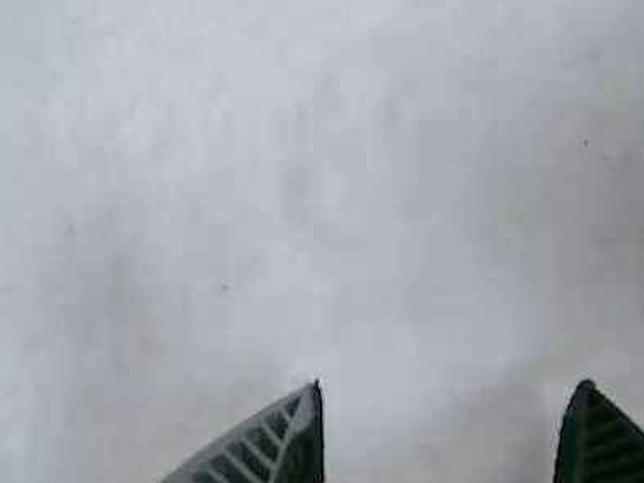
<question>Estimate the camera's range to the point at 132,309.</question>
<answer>7.2 inches.</answer>
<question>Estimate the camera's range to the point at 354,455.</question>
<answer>6.0 inches.</answer>
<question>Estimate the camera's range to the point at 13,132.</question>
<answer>8.3 inches.</answer>
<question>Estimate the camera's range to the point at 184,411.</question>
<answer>6.8 inches.</answer>
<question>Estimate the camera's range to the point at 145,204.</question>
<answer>7.4 inches.</answer>
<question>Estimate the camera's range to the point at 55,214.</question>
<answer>7.9 inches.</answer>
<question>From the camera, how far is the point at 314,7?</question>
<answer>7.1 inches.</answer>
